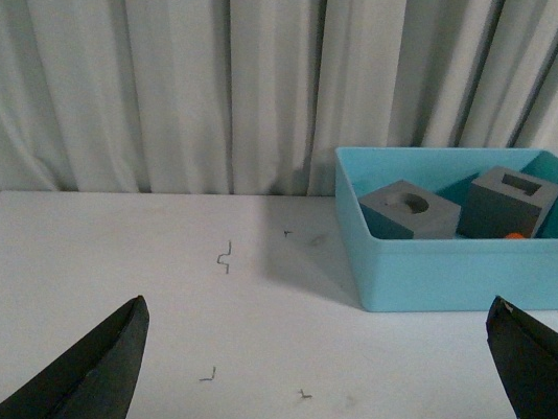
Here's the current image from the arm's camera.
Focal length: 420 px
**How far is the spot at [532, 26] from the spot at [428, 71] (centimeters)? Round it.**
Best guess: 13 cm.

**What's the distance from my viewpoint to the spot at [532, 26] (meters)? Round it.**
I'd say 0.54 m.

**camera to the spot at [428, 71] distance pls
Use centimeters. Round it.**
The spot at [428, 71] sits about 59 cm away.

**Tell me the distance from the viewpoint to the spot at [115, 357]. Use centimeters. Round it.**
Close to 8 cm.

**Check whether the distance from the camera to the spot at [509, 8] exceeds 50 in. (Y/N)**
N

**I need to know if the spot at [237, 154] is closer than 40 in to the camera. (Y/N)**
Y

